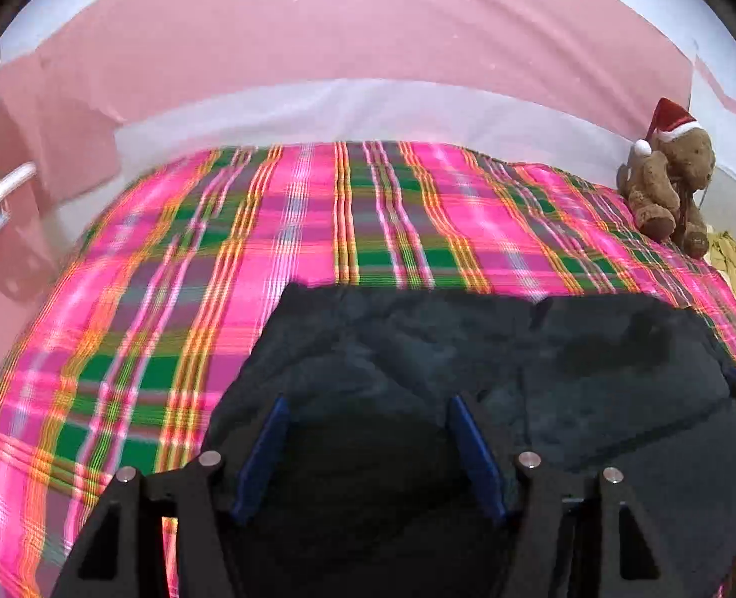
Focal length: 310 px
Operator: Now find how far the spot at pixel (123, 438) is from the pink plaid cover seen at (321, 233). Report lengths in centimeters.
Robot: A string stretched from the pink plaid cover seen at (321, 233) to the spot at pixel (123, 438) would measure 29.7 centimeters.
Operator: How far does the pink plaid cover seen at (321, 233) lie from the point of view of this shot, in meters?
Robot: The distance from the camera to the pink plaid cover seen at (321, 233) is 0.359 meters.
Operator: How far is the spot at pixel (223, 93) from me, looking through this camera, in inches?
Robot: Measured from the camera, the spot at pixel (223, 93) is 20.0 inches away.
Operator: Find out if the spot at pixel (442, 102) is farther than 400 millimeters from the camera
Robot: Yes
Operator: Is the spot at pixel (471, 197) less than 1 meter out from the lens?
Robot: Yes
